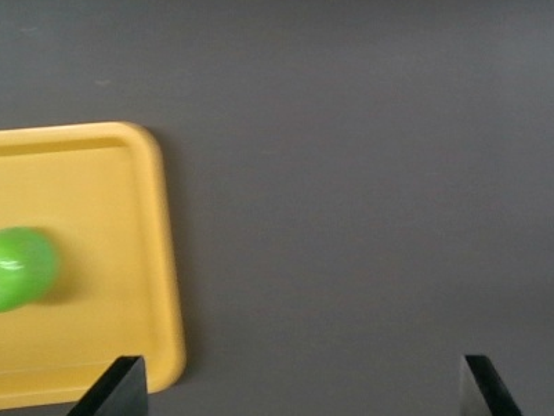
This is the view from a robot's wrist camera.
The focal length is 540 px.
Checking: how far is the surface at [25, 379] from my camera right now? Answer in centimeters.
56.4cm
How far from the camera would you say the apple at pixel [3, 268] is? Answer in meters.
0.496m
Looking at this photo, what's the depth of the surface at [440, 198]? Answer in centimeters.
53.6cm
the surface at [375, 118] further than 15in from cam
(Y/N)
Y
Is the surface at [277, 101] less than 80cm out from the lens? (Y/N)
Y
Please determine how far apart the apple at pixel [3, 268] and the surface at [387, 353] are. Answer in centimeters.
37.6cm
